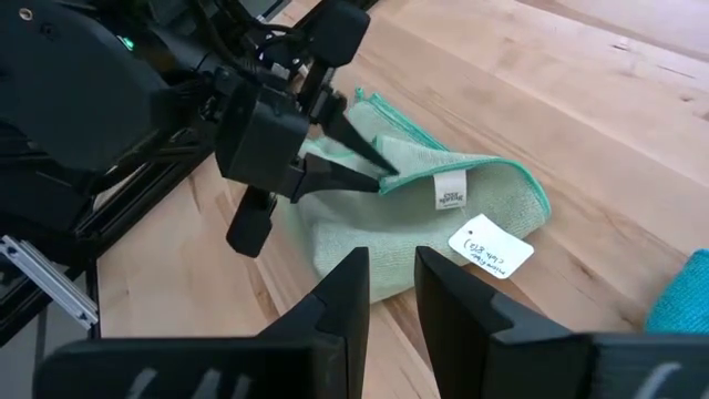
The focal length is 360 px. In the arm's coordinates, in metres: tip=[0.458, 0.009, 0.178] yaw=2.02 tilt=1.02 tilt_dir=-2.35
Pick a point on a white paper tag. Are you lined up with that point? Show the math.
White paper tag: pixel (491, 246)
Where the gripper would land if lowered vertically: (501, 355)
Offset right in the picture ≈ 0.009 m (measured parallel to the ground, though from here the point appears left of the landing spot)
Offset up in the picture ≈ 0.073 m
Picture right, in the arm's axes = (cos(yaw), sin(yaw)) = (cos(2.02), sin(2.02)) = (-0.434, 0.901)
Picture up, in the arm's axes = (-sin(yaw), cos(yaw)) = (-0.901, -0.434)
Move = offset right × picture right + offset up × picture up = 0.009 × (-0.434, 0.901) + 0.073 × (-0.901, -0.434) = (-0.070, -0.024) m
Goal = tip + move = (0.458, 0.009) + (-0.070, -0.024) = (0.388, -0.015) m
Distance to move = √((-0.070)² + (-0.024)²) = 0.074 m
Lined up (within 0.02 m)? 0.074 ≥ 0.02, so no
